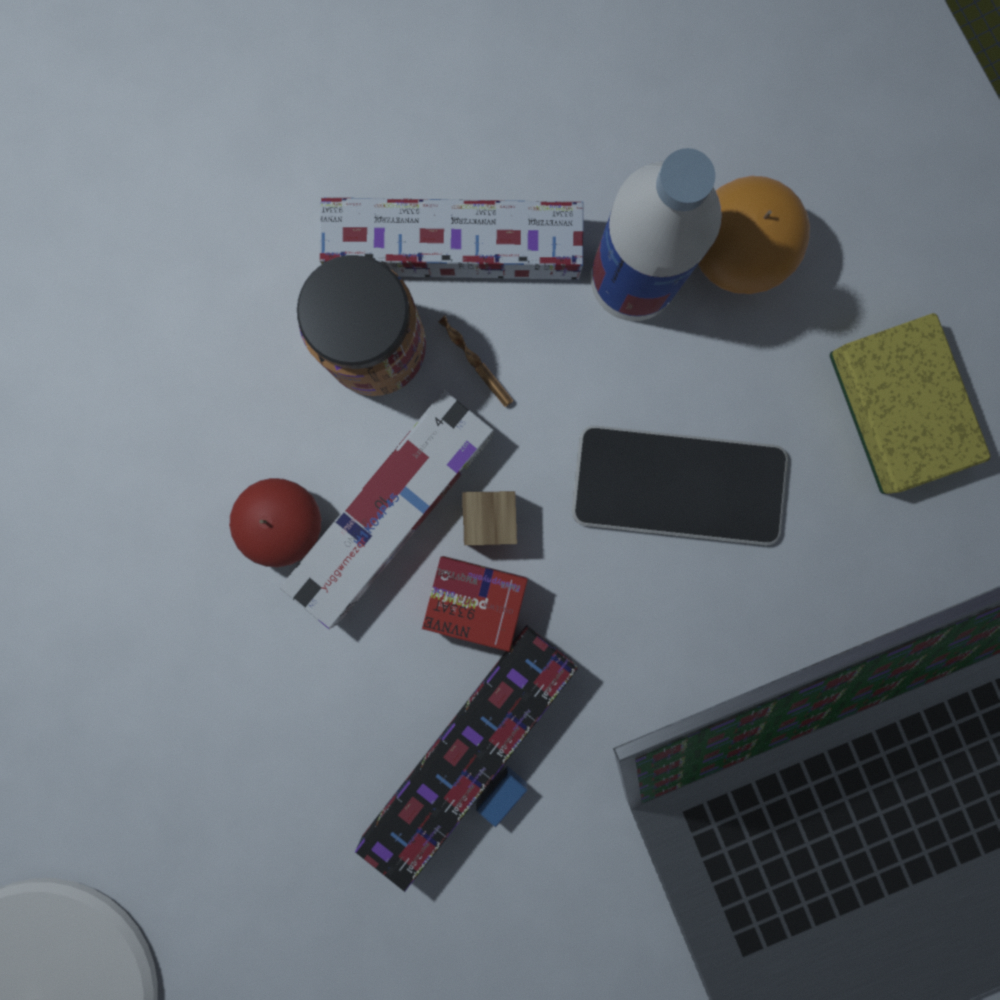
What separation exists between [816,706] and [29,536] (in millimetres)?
565

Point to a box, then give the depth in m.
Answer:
(387, 510), 0.641 m

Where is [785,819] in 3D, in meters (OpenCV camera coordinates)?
(0.206, 0.230, 0.655)

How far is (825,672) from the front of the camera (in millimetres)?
479

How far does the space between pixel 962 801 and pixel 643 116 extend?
558 mm

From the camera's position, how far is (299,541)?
0.63 meters

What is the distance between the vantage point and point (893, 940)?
65.3 cm

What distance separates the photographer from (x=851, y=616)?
675 mm

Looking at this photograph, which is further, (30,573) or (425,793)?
(30,573)

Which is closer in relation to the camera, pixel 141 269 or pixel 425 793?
pixel 425 793

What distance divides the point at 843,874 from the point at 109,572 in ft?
1.90

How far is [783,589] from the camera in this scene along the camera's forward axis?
67.5 cm

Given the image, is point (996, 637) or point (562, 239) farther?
point (562, 239)

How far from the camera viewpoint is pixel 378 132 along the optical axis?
689 mm

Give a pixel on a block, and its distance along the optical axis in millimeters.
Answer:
[501,796], 647 millimeters

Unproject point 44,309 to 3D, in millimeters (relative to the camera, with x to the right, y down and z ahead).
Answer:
(-342, -143, 683)

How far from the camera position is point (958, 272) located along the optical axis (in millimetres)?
686

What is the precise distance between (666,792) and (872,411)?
31.0cm

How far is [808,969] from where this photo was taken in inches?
25.67
